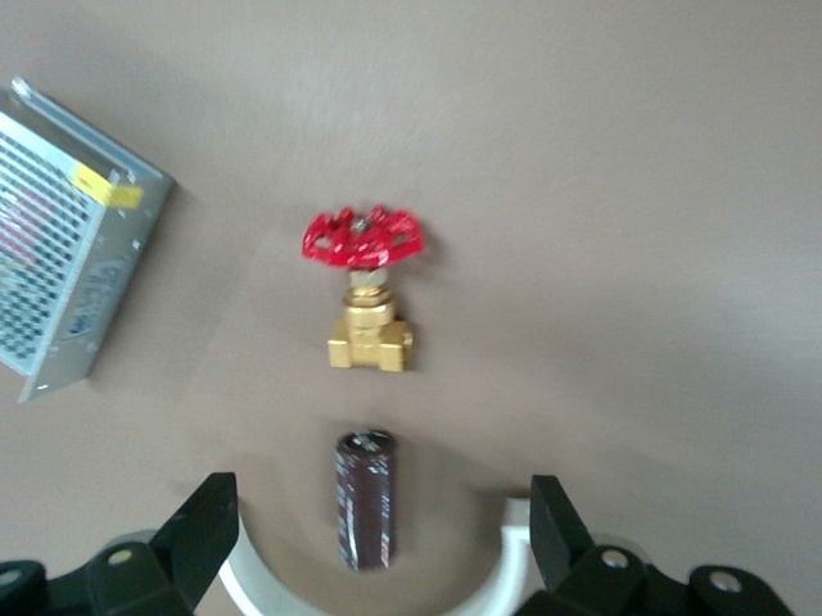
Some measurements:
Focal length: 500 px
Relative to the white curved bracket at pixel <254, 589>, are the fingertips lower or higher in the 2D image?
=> The fingertips are higher in the 2D image.
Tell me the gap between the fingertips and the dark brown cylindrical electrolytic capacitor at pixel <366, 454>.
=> About 7.3 cm.
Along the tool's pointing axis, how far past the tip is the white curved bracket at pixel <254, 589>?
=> About 9.6 cm, forward only.
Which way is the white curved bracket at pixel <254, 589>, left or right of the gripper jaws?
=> I'd say left.
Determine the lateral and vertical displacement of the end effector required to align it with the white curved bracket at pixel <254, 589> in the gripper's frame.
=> Move the gripper 7.7 cm left and 9.7 cm down.
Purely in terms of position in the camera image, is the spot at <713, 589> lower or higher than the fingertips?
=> In the camera image, the spot at <713, 589> appears lower than the fingertips.
